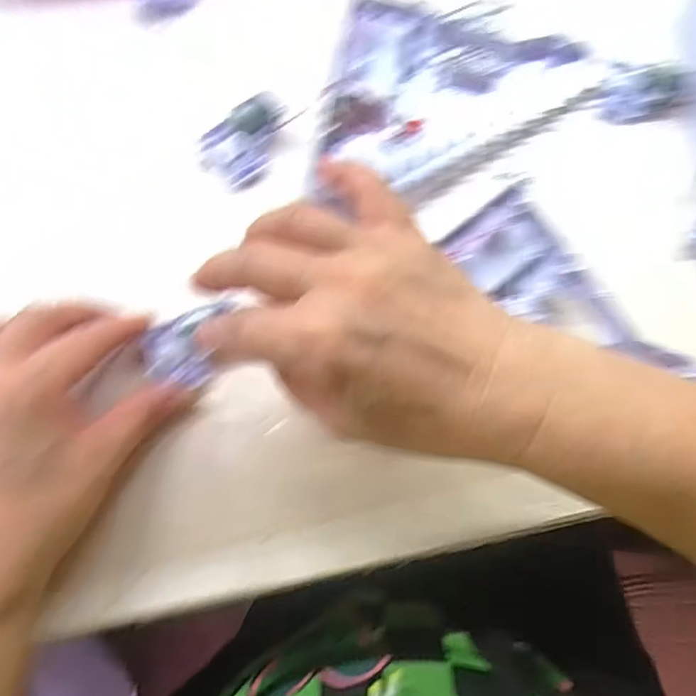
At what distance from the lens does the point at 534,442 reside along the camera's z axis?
0.625 ft

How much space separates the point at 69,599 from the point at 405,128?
11.51 inches

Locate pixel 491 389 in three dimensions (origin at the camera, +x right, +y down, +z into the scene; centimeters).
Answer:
(4.8, 1.4, 18.8)

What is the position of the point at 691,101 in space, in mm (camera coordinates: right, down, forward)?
(205, -148, 337)

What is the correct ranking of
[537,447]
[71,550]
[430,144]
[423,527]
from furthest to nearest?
[430,144] > [423,527] > [71,550] > [537,447]

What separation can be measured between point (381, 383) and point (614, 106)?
0.891 feet

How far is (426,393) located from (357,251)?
54mm

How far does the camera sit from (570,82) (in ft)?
1.110

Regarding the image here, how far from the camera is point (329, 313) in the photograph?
18.3cm

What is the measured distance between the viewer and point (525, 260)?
0.957 feet

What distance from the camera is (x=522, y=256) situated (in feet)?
0.958

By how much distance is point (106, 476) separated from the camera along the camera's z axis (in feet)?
0.829

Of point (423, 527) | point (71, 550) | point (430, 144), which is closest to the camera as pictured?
point (71, 550)

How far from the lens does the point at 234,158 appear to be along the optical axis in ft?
1.036

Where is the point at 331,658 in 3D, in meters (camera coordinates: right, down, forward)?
(-0.009, 0.168, 0.305)

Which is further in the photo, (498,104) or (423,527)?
(498,104)

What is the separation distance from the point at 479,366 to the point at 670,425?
2.60 inches

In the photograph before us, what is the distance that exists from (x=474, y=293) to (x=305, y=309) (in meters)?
0.062

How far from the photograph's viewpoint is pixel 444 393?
0.188 m

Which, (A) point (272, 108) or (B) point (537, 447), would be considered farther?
(A) point (272, 108)

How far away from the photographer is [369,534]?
0.897ft

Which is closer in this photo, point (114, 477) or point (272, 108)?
point (114, 477)

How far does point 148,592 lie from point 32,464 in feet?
0.268
